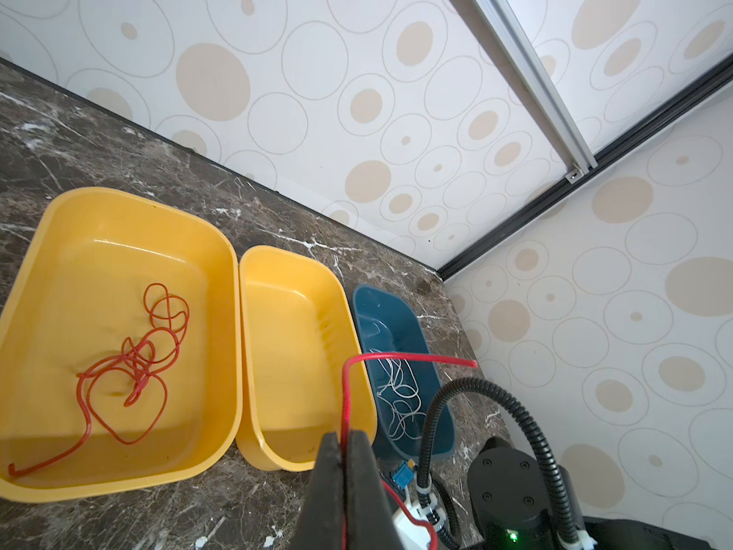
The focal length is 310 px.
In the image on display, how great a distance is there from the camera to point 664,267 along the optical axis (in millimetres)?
660

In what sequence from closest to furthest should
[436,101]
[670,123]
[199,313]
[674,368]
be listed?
[199,313] < [436,101] < [674,368] < [670,123]

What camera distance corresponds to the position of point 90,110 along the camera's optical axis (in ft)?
1.260

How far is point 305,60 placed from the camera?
1.520 ft

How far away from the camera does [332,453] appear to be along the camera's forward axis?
0.082 meters

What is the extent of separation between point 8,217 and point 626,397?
977mm

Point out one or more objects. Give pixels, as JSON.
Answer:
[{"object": "thin red cable", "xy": [347, 385]}, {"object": "tangled red strand", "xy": [134, 361]}]

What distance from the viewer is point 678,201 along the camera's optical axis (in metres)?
0.667

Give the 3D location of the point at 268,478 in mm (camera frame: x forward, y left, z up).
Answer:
(309, 102, -195)

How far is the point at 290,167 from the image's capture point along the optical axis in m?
0.595

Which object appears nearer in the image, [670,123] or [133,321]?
[133,321]

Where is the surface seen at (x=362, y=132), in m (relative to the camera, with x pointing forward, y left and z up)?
(0.581, 0.010, 0.251)

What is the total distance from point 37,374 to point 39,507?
0.089m

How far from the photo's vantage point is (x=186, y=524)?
0.804ft

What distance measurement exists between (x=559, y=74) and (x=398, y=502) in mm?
686

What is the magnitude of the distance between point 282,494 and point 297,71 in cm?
53.2

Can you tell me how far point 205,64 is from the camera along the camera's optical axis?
1.409 feet
